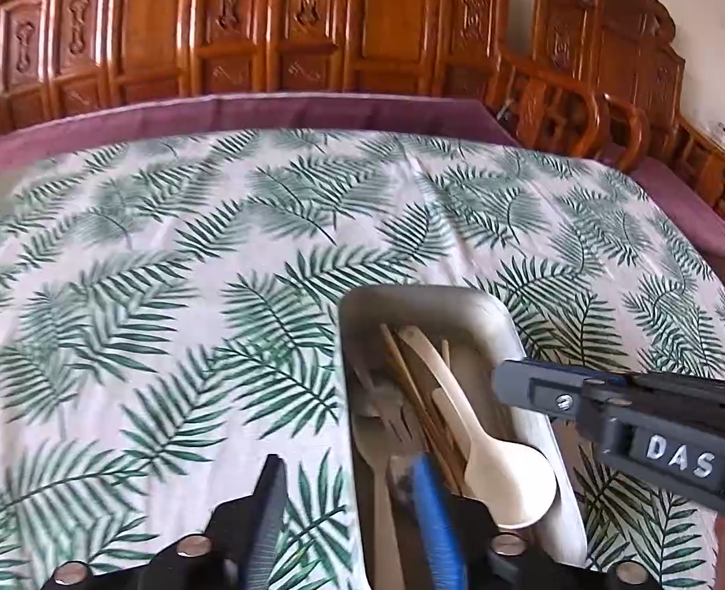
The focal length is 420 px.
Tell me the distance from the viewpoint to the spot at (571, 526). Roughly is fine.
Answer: Roughly 18 centimeters.
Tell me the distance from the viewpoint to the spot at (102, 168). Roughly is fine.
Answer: Roughly 50 centimeters.
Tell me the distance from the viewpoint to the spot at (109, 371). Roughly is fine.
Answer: Roughly 27 centimeters.
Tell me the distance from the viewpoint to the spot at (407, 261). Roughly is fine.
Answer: Roughly 40 centimeters.
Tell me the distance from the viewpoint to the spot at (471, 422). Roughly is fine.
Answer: Roughly 25 centimeters.
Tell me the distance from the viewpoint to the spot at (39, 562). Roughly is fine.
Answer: Roughly 16 centimeters.
